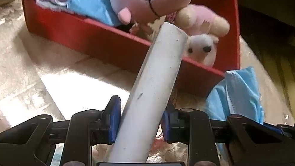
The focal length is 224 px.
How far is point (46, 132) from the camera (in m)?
0.079
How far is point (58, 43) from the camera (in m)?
0.283
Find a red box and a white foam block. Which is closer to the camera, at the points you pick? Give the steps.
Red box: pixel (118, 39), depth ≈ 24.5 cm
White foam block: pixel (157, 87), depth ≈ 11.3 cm
Depths: 11.3 < 24.5
Closer to the camera: white foam block
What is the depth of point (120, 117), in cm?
11.1
